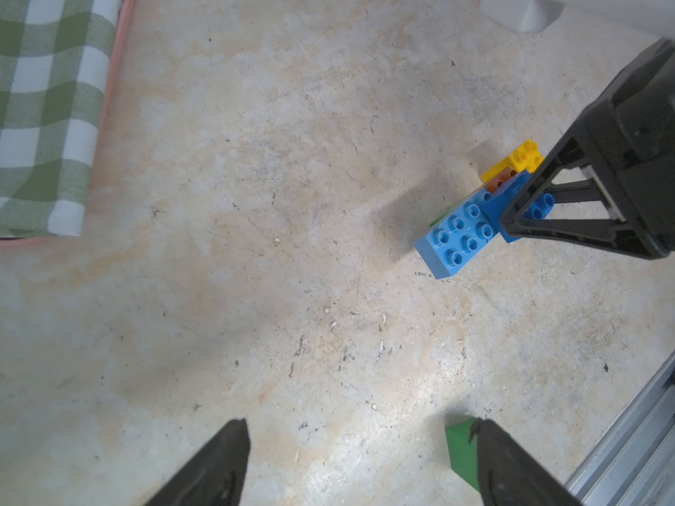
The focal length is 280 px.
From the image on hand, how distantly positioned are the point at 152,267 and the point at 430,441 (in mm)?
236

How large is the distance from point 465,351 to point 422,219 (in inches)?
4.46

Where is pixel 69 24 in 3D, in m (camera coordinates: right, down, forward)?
(-0.169, -0.136, 0.194)

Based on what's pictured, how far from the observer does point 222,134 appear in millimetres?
224

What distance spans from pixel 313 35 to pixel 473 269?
24.4cm

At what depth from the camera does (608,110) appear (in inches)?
3.75

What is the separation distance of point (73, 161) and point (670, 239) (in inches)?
11.48

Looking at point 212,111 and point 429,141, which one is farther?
point 429,141

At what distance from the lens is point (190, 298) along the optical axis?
0.197 m

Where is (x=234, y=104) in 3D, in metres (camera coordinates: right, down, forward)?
(-0.080, -0.109, 0.231)

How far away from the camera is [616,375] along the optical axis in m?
0.268

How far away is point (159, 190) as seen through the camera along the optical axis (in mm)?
206

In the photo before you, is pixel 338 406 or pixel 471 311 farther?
pixel 471 311

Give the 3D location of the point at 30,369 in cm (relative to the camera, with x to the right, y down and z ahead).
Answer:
(-18.0, 6.4, 17.2)

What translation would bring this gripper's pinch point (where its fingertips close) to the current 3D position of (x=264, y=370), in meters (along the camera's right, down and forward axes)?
(-0.056, 0.023, 0.106)

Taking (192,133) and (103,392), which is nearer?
(103,392)

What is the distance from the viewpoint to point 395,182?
25.1 centimetres

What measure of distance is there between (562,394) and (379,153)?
0.269 metres

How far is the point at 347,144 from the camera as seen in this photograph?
0.810 ft

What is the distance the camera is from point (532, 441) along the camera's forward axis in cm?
23.3

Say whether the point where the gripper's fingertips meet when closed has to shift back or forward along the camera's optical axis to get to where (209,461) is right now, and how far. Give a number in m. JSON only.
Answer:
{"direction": "back", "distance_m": 0.021}

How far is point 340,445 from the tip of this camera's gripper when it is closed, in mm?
131

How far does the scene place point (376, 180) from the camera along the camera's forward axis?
0.247 m

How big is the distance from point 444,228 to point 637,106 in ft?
0.347

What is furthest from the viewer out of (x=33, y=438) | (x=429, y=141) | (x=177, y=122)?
(x=429, y=141)

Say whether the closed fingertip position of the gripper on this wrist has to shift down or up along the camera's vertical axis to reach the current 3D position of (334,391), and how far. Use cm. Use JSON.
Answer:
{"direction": "down", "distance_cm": 4.2}

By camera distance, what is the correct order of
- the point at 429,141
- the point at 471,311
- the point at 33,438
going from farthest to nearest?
the point at 429,141, the point at 471,311, the point at 33,438
